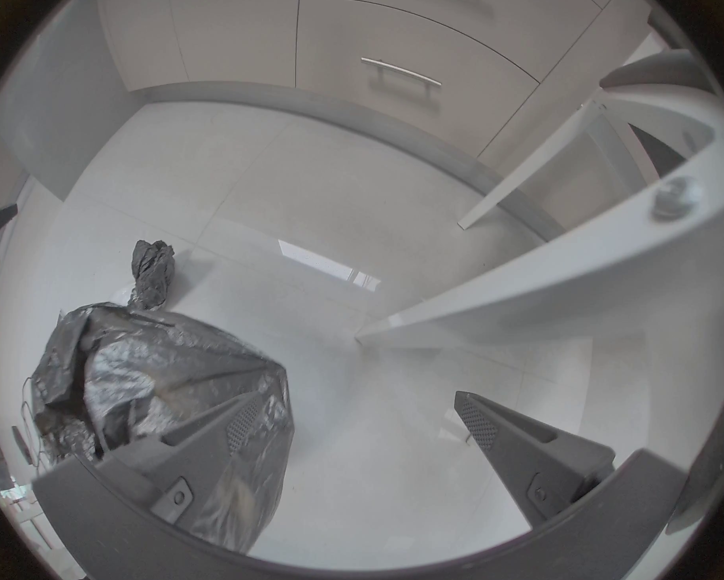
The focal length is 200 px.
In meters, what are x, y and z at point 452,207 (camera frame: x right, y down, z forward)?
(0.232, -0.210, 0.481)

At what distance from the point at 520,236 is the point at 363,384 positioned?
23.99 inches

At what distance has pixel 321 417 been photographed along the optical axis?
1.015 feet

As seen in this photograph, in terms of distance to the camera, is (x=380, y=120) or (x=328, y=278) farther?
(x=380, y=120)

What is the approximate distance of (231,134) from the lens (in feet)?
1.326

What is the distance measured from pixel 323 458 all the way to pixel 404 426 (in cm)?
15.9

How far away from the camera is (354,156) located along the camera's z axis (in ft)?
1.493

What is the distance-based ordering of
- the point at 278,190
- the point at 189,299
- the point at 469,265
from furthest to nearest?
the point at 469,265
the point at 278,190
the point at 189,299

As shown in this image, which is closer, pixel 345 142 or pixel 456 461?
pixel 456 461

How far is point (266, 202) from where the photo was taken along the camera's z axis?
37.8cm

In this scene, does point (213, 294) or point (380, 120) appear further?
point (380, 120)

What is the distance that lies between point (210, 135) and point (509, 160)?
0.758 m

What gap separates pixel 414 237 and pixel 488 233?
237mm

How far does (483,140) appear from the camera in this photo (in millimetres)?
343

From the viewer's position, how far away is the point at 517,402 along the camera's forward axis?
397 millimetres

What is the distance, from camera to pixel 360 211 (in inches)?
16.45

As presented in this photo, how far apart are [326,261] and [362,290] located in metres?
0.086

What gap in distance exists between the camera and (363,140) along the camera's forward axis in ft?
1.568

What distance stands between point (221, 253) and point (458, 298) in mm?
400

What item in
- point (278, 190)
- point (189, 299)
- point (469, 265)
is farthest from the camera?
point (469, 265)

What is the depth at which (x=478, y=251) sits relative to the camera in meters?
0.465

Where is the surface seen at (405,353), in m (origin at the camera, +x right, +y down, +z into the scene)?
(0.082, 0.118, 0.368)

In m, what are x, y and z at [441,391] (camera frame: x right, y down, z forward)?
(0.159, 0.199, 0.365)
